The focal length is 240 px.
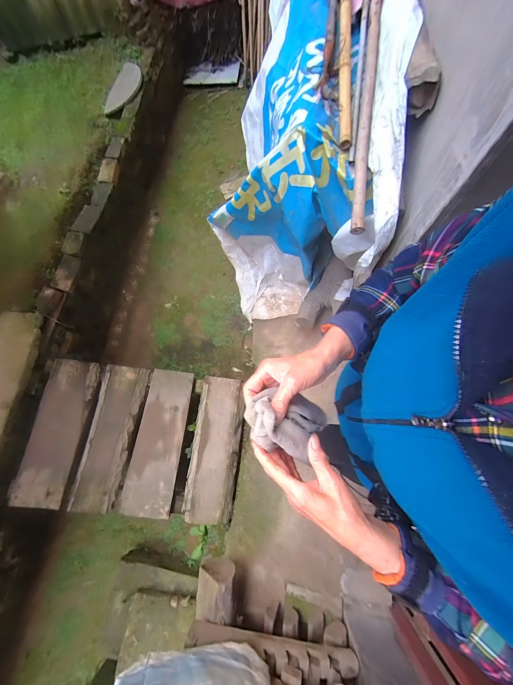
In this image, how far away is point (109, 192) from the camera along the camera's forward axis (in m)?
1.72

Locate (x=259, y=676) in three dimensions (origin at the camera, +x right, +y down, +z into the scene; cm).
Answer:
(1.0, 96.1, 70.2)

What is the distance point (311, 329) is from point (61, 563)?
199.6 cm

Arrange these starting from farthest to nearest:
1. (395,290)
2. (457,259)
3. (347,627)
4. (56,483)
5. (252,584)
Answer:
(56,483) > (252,584) > (347,627) > (395,290) > (457,259)

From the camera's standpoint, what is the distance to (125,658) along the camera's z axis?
1.09 meters

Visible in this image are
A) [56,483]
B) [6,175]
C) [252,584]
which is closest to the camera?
[252,584]

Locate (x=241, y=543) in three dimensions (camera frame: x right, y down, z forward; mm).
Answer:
(-70, 972, 1180)

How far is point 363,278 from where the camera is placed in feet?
3.13

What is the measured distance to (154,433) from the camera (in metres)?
1.33

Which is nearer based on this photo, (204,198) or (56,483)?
(56,483)

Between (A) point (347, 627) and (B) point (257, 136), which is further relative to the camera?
(B) point (257, 136)

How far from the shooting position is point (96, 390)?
1.35 meters

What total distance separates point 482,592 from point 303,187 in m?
0.97

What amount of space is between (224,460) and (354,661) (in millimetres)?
824

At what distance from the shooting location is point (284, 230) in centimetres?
113.3

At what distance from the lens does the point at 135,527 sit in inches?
57.66

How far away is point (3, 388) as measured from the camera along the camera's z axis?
1.31 meters

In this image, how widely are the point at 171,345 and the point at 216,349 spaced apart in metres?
0.36

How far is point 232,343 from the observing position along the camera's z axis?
1.68m

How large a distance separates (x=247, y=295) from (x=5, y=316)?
56.32 inches

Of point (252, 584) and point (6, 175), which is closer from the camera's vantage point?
point (252, 584)

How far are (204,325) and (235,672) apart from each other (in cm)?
157.1

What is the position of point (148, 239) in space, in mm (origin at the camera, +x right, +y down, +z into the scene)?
(-946, -904, 2133)
